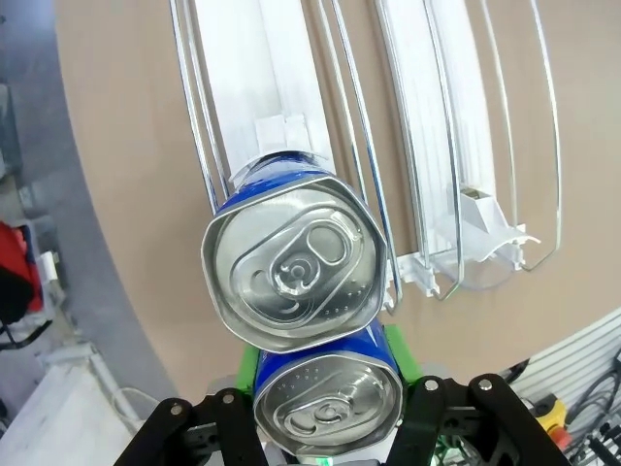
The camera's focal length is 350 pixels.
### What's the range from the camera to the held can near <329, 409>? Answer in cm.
Estimated at 11.3 cm.

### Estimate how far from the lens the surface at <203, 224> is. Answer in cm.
Approximately 22.9 cm.

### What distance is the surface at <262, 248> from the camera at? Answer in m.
The depth is 0.090 m.

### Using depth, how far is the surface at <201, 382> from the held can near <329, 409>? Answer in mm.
Straight line: 199 mm.

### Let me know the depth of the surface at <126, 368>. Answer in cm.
Estimated at 131.4 cm.

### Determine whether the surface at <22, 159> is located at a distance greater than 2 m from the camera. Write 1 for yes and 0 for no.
0

